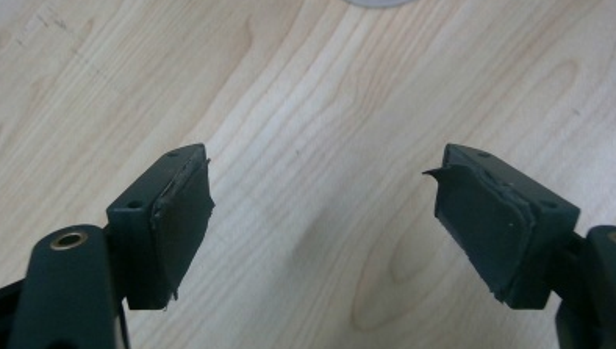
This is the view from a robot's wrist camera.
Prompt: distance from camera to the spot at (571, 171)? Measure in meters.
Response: 0.118 meters

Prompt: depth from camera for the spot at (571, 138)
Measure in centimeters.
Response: 12.1 centimeters

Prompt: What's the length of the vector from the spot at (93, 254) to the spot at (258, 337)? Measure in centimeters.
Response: 8.2 centimeters

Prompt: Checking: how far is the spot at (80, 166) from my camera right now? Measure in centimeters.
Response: 17.1 centimeters

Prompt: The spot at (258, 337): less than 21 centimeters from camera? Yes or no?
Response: yes

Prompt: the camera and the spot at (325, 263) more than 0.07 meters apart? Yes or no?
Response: yes

